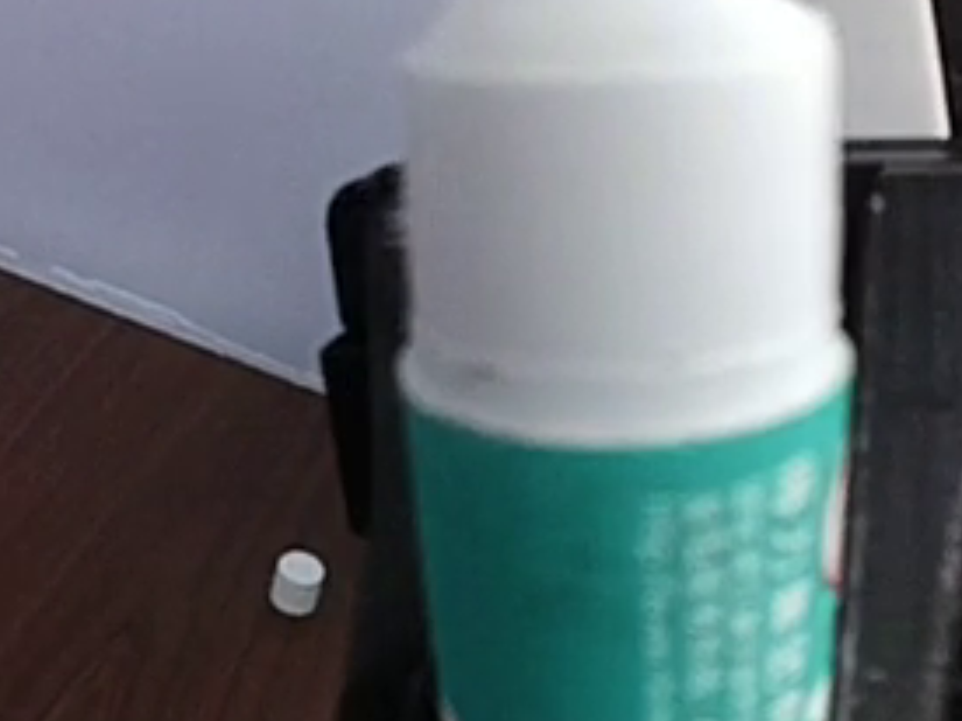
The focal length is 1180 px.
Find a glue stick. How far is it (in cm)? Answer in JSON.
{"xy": [624, 358], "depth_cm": 4.9}
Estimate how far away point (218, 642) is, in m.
0.527
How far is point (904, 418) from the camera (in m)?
0.086
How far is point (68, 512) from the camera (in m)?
0.556
